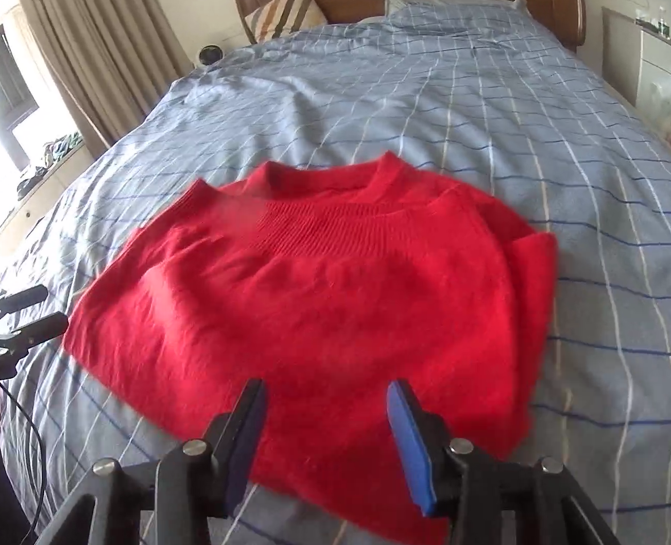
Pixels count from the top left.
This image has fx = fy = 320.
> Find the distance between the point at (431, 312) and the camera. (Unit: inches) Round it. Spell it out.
Seven inches
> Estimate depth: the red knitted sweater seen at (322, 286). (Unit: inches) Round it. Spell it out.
Eight inches
